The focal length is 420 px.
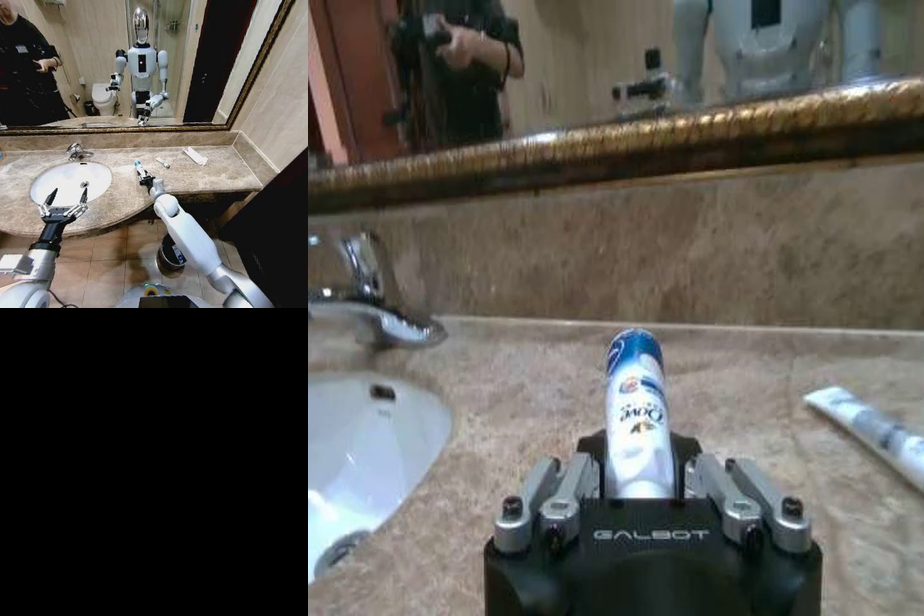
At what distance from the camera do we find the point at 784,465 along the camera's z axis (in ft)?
0.93

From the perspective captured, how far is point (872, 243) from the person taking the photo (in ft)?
1.32

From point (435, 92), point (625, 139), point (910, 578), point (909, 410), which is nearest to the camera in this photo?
point (910, 578)

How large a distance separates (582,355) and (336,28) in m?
2.34

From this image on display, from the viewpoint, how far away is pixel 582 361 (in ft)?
1.48

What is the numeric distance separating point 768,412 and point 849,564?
123 mm

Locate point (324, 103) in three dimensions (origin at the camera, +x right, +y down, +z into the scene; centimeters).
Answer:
(-149.6, -78.5, 212.9)

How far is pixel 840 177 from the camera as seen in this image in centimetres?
40.0

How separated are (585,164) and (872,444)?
34.9 cm

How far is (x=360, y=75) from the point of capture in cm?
206.5

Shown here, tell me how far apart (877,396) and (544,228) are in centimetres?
37.8

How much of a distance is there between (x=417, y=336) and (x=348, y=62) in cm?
210.2

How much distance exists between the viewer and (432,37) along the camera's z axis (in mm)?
1372

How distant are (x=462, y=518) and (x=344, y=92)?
7.974 feet

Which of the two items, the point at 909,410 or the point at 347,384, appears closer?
the point at 909,410

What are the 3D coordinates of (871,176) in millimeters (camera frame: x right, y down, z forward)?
(238, -92, 391)

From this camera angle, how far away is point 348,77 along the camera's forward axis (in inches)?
82.54

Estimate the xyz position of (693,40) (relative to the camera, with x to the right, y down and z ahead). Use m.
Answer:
(0.229, -0.594, 1.242)

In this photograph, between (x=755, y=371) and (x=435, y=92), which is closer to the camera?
(x=755, y=371)

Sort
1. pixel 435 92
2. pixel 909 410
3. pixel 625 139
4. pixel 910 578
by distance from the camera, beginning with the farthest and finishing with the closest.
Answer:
pixel 435 92, pixel 625 139, pixel 909 410, pixel 910 578

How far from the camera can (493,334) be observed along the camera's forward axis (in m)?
0.54

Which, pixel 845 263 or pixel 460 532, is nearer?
pixel 460 532

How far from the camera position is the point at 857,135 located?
38.3 centimetres
